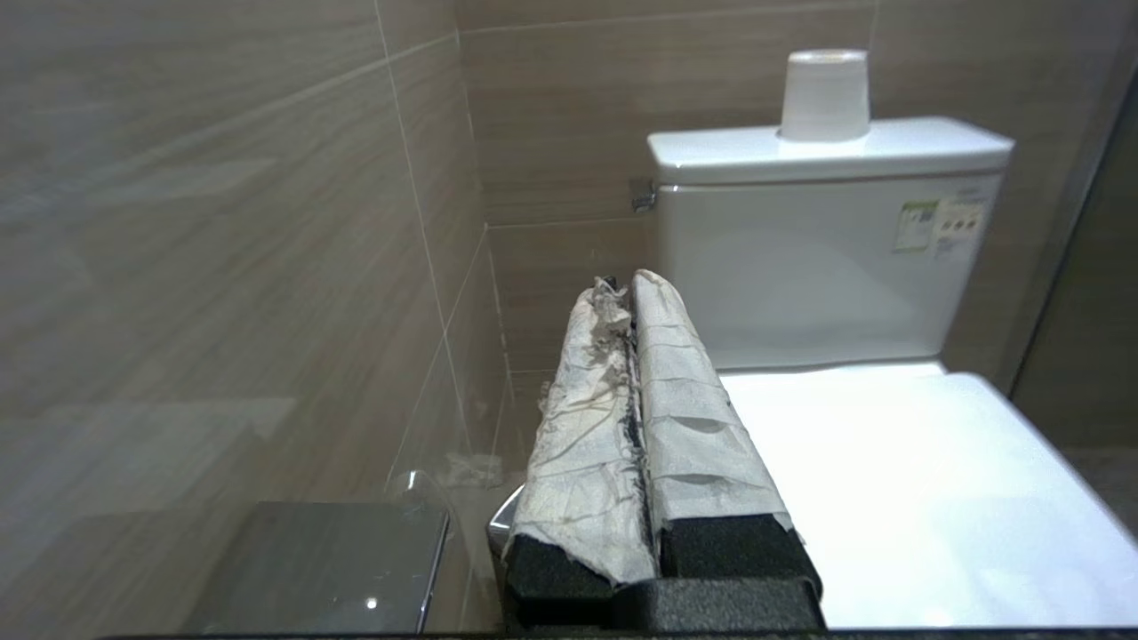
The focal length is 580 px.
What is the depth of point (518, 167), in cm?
110.1
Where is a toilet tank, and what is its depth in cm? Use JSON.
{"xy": [823, 234], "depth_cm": 74.1}
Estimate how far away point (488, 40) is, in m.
0.995
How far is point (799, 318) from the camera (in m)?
0.794
